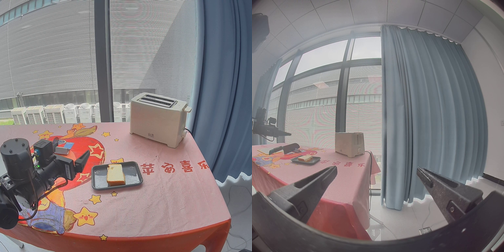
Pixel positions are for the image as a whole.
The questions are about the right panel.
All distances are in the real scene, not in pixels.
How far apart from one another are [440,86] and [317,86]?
185.0 centimetres

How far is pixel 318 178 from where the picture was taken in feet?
0.211

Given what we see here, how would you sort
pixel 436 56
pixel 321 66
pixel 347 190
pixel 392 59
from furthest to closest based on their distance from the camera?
pixel 321 66 → pixel 436 56 → pixel 392 59 → pixel 347 190

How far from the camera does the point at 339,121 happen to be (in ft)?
3.384

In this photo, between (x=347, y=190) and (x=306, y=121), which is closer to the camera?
(x=347, y=190)

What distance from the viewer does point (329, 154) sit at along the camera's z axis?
561 mm

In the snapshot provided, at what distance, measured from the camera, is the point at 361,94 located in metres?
1.123

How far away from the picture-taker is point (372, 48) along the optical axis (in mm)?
1176

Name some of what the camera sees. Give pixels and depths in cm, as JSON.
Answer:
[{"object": "cream two-slot toaster", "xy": [350, 144], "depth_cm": 53.3}]

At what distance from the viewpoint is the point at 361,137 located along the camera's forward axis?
0.591 metres

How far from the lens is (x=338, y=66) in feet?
3.769

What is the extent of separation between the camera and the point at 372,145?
1085 millimetres

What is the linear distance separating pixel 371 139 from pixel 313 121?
37.88 inches

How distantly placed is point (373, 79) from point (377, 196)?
1677 millimetres

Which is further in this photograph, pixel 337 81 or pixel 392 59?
pixel 337 81

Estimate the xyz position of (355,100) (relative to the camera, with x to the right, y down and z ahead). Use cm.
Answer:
(-29.8, -33.8, 112.1)

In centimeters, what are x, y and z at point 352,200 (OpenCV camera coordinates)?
(-6.2, 18.3, 16.6)

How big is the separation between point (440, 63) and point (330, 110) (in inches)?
70.35
